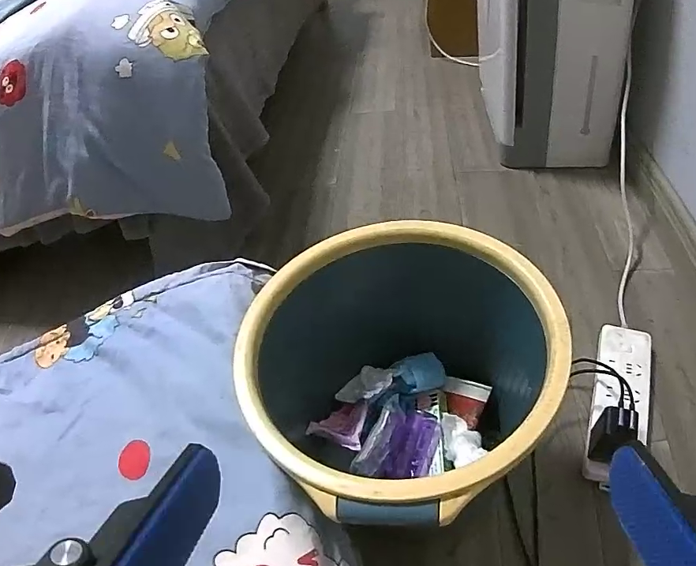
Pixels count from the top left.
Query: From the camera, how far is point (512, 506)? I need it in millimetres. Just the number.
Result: 484
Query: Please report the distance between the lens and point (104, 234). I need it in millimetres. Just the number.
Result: 1013
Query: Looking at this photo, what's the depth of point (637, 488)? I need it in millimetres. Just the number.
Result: 82
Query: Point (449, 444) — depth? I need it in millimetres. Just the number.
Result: 468
